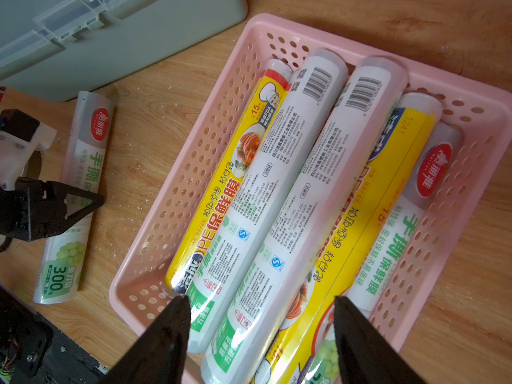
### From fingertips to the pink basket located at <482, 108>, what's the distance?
0.229 meters

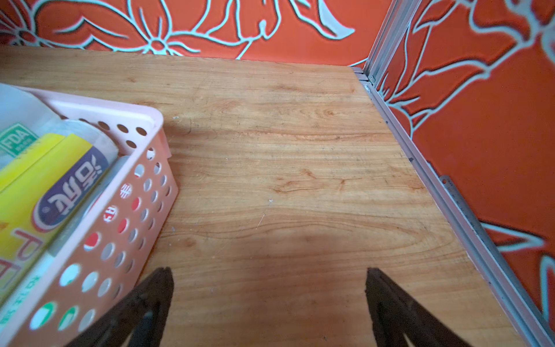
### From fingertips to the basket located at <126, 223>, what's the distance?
0.102 meters

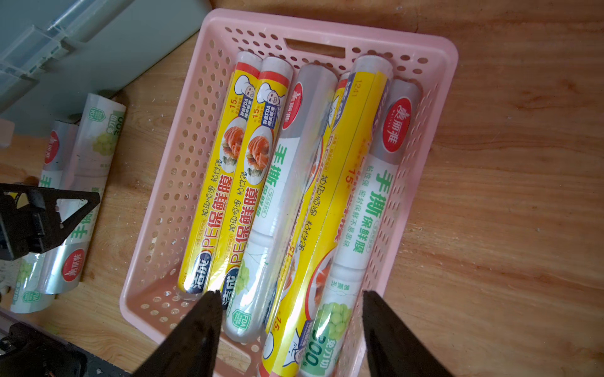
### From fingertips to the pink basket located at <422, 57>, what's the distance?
0.210 meters

